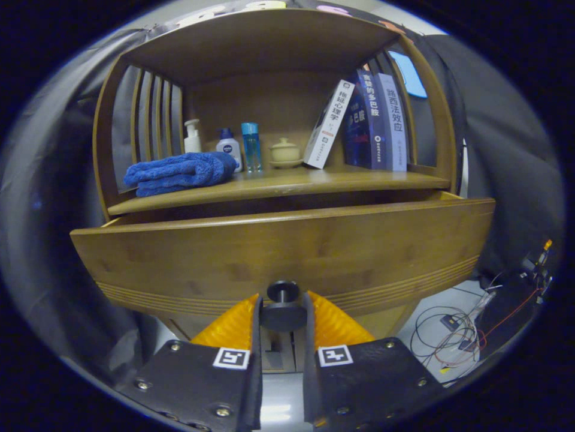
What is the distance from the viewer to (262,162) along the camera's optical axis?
0.536 metres

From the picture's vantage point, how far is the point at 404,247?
0.484 ft

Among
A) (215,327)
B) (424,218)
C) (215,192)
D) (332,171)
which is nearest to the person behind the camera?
(215,327)

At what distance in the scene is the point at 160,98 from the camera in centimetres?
31.5

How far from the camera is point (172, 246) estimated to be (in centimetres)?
13.7

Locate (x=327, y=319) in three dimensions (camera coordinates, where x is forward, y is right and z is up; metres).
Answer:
(0.104, 0.026, -0.073)

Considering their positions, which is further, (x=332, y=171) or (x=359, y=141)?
(x=359, y=141)

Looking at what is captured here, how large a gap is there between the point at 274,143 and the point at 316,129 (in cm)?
13.8

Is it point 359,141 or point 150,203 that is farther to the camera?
point 359,141

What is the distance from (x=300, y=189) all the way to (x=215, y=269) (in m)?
0.134

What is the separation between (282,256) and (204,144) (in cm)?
52.7

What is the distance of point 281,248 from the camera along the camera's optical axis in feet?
0.460

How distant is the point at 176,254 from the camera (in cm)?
13.8

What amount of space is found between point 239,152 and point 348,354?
1.685 ft

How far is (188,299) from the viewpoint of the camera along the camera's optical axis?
151 mm

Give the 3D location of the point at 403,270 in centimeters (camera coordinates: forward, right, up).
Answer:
(15.5, 11.0, -5.8)

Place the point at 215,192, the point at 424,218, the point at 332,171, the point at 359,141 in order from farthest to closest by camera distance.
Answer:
1. the point at 359,141
2. the point at 332,171
3. the point at 215,192
4. the point at 424,218

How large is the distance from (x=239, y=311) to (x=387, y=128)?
40.8cm

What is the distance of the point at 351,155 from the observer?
465 millimetres

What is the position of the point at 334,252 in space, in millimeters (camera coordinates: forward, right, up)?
(144, 36, -31)

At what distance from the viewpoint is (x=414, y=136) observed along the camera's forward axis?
29.0 centimetres

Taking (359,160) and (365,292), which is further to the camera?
(359,160)

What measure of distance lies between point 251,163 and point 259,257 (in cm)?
38.3
